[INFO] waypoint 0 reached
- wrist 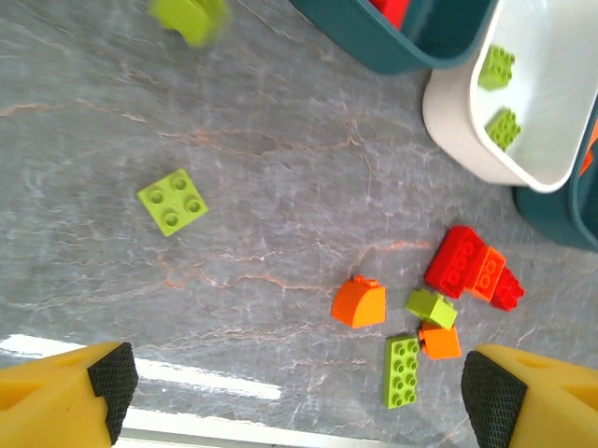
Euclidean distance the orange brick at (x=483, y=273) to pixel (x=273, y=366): 9.1 inches
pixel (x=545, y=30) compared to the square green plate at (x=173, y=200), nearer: the square green plate at (x=173, y=200)
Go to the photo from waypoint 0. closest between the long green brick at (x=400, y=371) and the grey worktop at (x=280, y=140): the grey worktop
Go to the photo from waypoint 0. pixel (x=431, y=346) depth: 13.6 inches
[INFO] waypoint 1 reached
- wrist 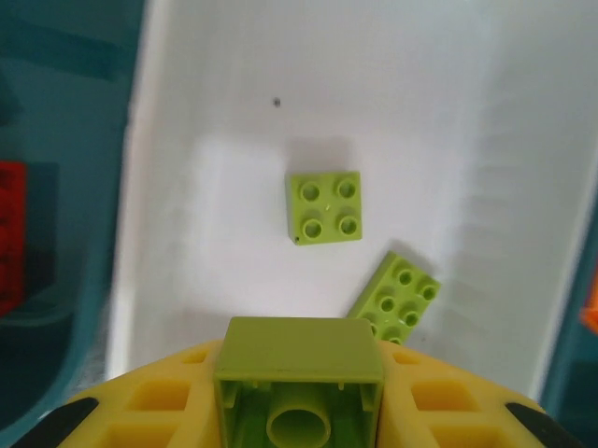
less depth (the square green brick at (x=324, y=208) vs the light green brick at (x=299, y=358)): the light green brick
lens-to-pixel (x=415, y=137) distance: 7.4 inches
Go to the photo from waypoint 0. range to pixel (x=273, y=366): 11.3 inches
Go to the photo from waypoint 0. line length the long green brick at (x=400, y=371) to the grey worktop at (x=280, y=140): 9.2 inches
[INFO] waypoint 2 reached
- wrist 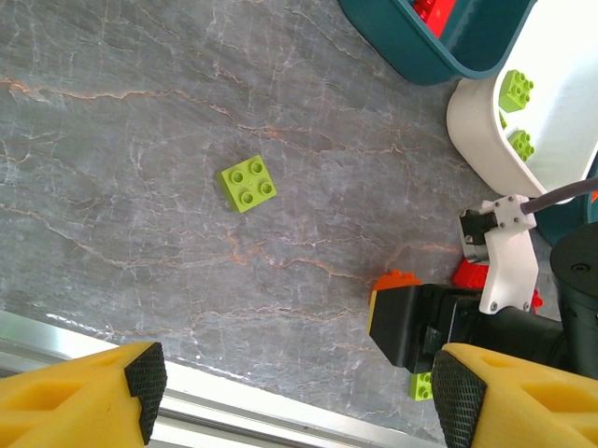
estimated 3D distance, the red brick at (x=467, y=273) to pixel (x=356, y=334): 5.3 inches
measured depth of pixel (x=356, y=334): 13.0 inches
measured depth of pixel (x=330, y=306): 12.5 inches
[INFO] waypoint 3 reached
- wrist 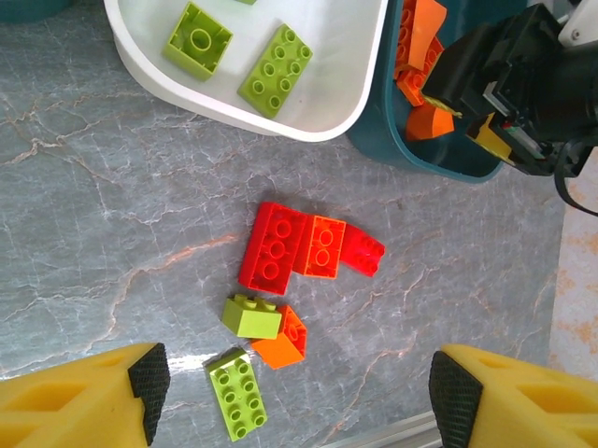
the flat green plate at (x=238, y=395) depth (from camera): 10.9 inches
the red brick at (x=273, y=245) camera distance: 10.8 inches
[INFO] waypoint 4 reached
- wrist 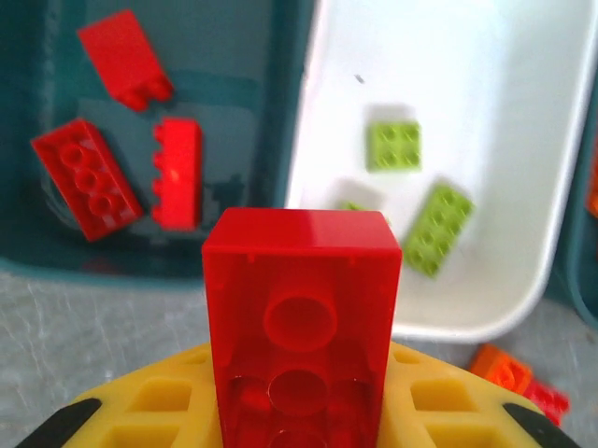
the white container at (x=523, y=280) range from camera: 8.8 inches
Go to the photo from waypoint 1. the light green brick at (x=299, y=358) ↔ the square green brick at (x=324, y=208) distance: 3.9 inches
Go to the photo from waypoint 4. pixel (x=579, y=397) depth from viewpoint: 12.2 inches
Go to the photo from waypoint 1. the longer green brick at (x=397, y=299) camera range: 7.4 inches
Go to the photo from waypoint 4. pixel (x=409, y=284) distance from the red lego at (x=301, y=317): 9.0 inches
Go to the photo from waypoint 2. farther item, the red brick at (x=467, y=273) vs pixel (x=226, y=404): the red brick at (x=467, y=273)
